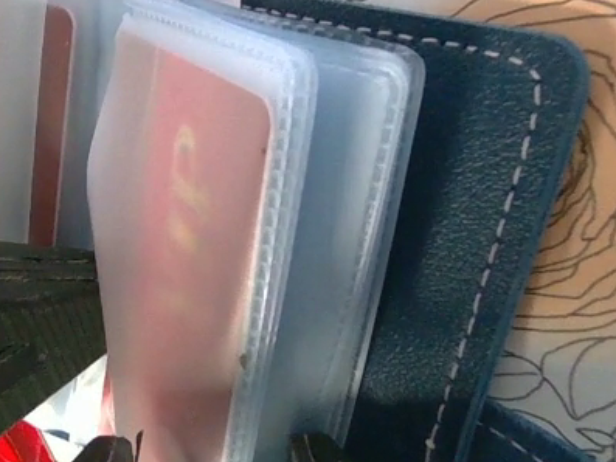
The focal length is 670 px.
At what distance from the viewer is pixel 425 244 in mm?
82

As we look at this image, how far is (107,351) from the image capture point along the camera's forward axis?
0.115 m

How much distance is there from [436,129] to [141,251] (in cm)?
4.8

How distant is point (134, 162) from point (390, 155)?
0.042 meters

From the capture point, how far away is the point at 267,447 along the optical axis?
8.8 cm

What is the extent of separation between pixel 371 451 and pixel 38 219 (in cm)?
8.0

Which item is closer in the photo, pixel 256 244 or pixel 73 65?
pixel 256 244

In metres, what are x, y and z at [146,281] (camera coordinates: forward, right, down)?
(0.100, -0.025, 0.008)

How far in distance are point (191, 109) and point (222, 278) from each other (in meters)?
0.022

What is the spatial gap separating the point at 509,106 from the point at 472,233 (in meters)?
0.014

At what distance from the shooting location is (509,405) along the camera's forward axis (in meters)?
0.082

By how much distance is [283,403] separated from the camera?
0.086m

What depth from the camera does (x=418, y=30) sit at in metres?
0.080

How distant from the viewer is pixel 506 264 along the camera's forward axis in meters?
0.077

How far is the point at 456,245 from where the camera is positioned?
0.079 metres

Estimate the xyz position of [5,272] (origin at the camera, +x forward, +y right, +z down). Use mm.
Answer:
(110, -53, 7)

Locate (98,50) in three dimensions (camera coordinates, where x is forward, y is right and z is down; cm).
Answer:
(11.1, -3.6, -3.1)

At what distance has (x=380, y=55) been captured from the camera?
0.251 ft

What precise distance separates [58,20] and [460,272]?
8.1cm

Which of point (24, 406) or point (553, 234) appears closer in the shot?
point (553, 234)
